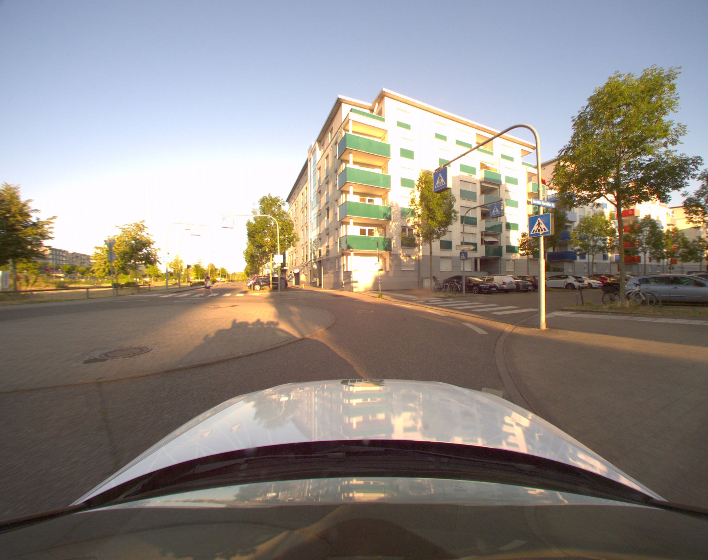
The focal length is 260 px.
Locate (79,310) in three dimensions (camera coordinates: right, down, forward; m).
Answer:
(-13.15, 1.48, 12.46)

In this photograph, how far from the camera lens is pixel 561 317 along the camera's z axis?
966 cm

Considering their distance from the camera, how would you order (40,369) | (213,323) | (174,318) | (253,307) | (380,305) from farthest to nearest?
(380,305) > (253,307) > (174,318) > (213,323) > (40,369)

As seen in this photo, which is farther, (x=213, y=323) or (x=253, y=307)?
(x=253, y=307)

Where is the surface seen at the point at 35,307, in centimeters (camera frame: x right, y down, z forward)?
(-1678, 150, 1375)

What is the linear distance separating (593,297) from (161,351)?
2559 centimetres

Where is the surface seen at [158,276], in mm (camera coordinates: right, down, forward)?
(-52151, -521, 68718)

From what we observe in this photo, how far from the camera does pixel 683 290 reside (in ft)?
38.1

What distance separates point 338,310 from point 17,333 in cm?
979

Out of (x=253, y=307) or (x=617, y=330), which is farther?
(x=253, y=307)

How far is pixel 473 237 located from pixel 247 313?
26.3m

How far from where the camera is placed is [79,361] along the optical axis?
4.90 m

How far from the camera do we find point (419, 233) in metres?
22.1

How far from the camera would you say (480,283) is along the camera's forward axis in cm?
2076

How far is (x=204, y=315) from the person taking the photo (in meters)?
10.4

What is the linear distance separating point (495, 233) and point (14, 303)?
1561 inches

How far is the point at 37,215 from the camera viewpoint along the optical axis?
52.5 feet

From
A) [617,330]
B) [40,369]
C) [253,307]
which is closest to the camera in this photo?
[40,369]

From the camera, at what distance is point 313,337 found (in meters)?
6.84

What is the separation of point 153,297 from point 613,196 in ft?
91.8

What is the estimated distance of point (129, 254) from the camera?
79.9ft

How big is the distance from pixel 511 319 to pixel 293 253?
43959mm

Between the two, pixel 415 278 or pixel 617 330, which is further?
pixel 415 278
